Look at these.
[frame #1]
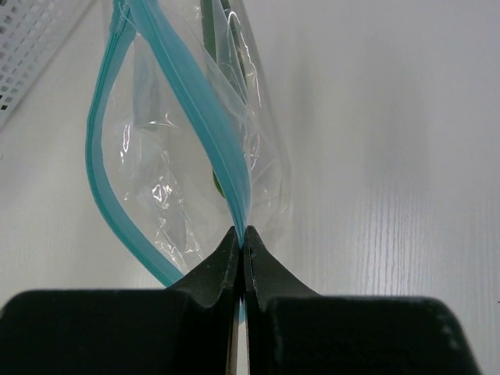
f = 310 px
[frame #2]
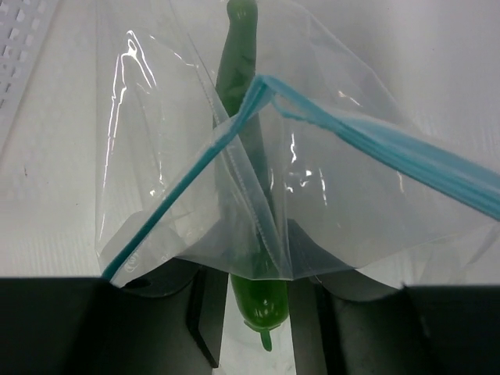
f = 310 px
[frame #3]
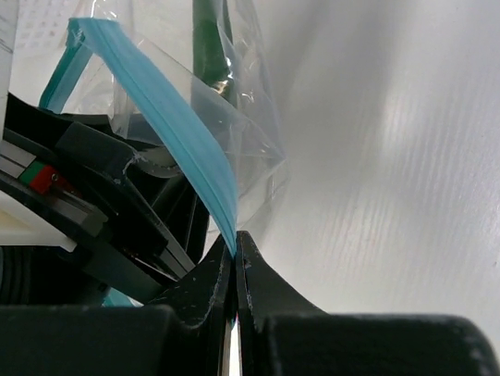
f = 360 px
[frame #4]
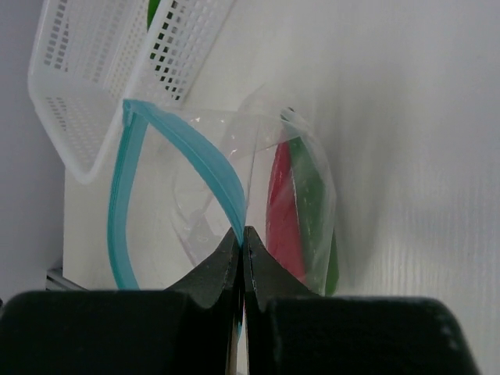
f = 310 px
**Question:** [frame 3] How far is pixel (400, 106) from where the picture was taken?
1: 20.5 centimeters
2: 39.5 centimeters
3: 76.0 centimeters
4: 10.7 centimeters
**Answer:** 1: 20.5 centimeters

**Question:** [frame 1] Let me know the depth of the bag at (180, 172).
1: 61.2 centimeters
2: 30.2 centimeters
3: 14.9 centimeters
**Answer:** 2: 30.2 centimeters

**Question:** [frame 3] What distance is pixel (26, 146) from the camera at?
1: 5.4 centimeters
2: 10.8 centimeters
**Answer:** 2: 10.8 centimeters

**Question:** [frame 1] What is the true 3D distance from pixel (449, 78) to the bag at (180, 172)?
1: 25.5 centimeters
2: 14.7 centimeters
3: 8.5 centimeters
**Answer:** 1: 25.5 centimeters

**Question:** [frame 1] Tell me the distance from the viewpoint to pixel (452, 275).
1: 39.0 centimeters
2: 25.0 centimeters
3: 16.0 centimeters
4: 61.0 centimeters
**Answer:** 2: 25.0 centimeters

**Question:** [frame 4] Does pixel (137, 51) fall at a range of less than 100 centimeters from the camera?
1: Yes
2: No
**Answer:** 1: Yes

